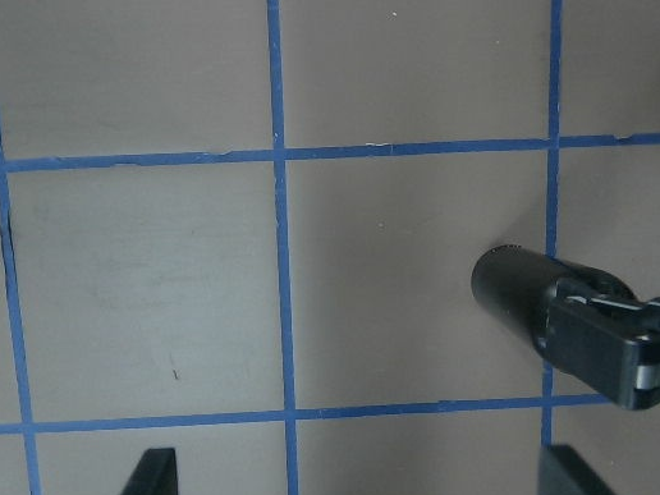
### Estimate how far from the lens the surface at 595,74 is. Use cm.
Approximately 51.8 centimetres.

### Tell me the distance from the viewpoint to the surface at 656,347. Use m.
The camera is 0.233 metres from the surface at 656,347.

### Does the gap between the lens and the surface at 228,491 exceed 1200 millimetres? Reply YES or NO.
NO

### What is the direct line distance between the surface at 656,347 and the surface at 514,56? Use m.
I'd say 0.345 metres.

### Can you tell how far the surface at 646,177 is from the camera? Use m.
The depth is 0.534 metres.

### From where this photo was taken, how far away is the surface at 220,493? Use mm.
About 553 millimetres from the camera.

